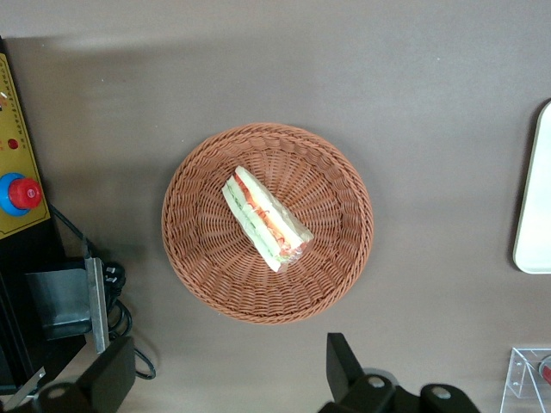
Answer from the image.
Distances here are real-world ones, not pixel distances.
how far apart the point at 393,211 and the point at 262,372 36.1 centimeters
How far into the scene is the point at 286,140, counting from the camera? 43.2 centimeters
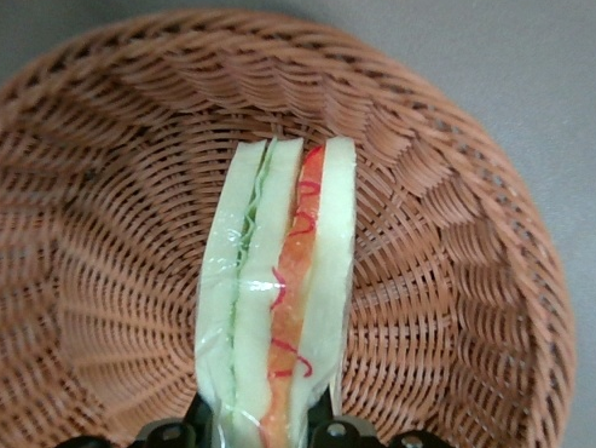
how far apart the point at 595,319 and the point at 25,319 29.5 centimeters
How far into the scene is the point at 253,327, counting from the camera? 13.4 centimeters
